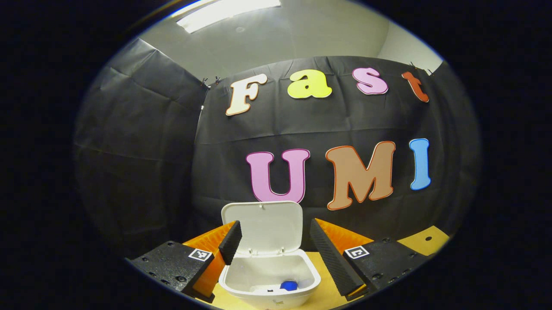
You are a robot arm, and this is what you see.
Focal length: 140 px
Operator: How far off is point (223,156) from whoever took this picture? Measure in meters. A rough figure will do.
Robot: 0.69 m
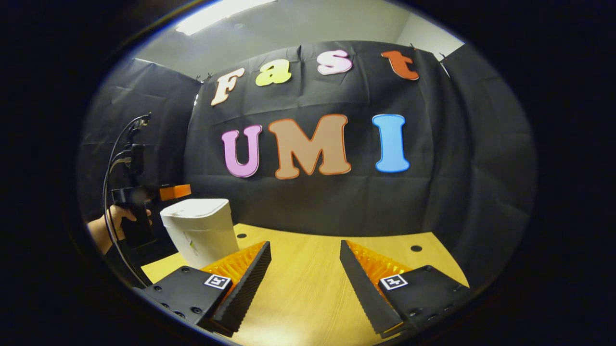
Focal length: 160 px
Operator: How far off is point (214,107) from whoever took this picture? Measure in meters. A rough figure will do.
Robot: 0.78 m
